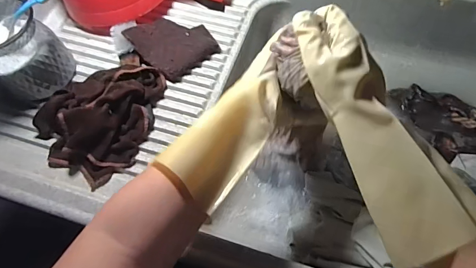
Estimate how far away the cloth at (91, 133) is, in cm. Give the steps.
Edge pixels: (47, 161), (166, 82)
True span ≈ 20.5 cm
Span in pixels = √((166 - 47)² + (161 - 82)²) = 143 px
Focal length ≈ 350 px
Distance = focal length × true span / span in pixels = 350 × 20.5 / 143 = 50.2 cm
